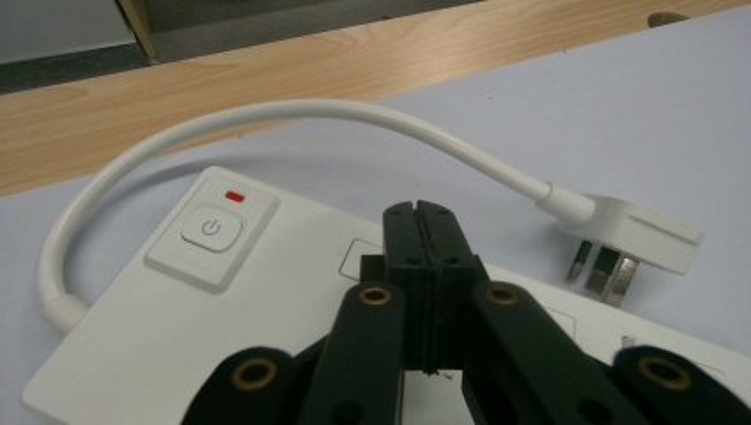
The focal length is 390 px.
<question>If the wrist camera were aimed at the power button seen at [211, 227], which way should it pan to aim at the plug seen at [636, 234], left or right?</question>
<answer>right</answer>
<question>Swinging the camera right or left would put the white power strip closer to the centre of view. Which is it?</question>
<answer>left</answer>
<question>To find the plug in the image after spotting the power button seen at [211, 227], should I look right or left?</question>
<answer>right</answer>
